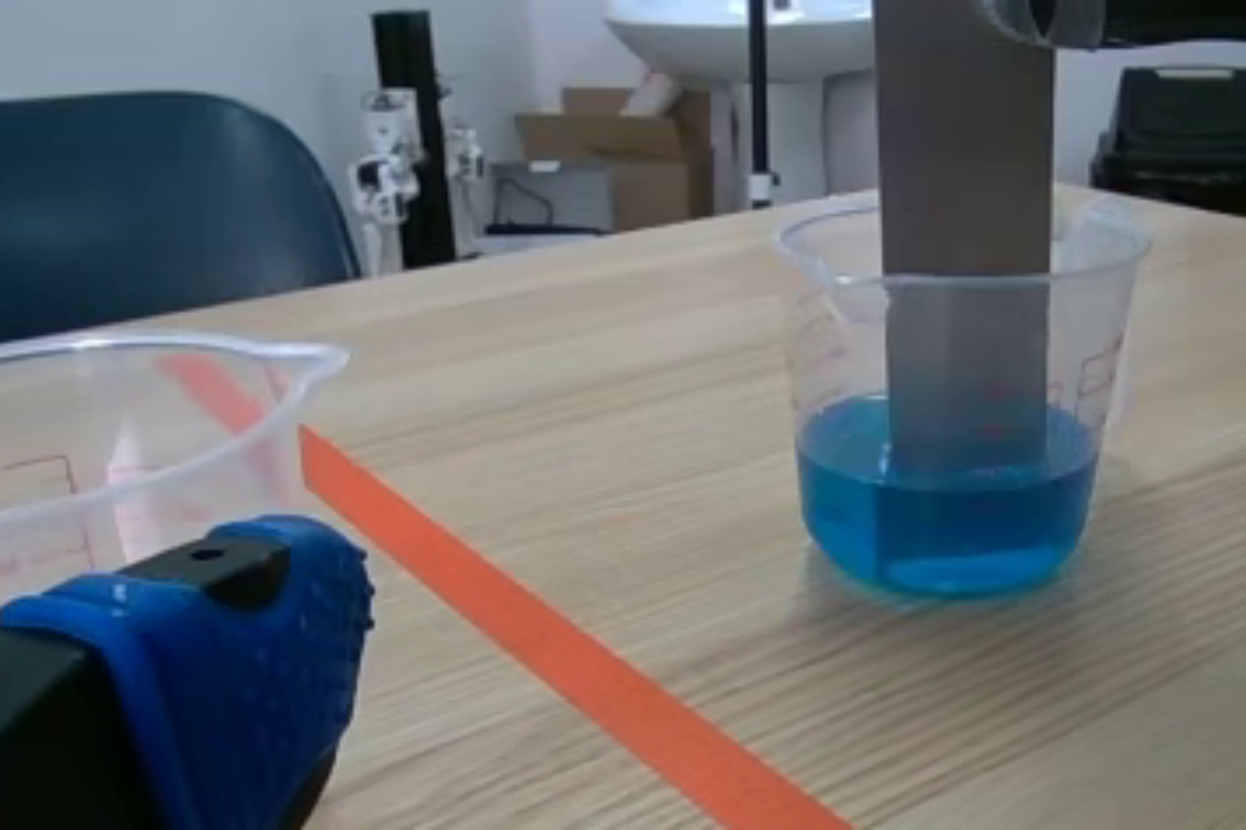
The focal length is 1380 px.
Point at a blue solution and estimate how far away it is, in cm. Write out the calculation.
Position in the image: (974, 527)
Edges: (802, 487), (1085, 509)
Size in the image = √((1085 - 802)² + (509 - 487)²) = 284 px
Actual size ≈ 7.4 cm
Depth = focal length × actual size / size in the image = 1380 × 7.4 / 284 = 36.0 cm
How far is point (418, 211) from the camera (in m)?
2.036
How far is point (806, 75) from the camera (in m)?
2.149
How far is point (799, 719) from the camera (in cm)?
31.4
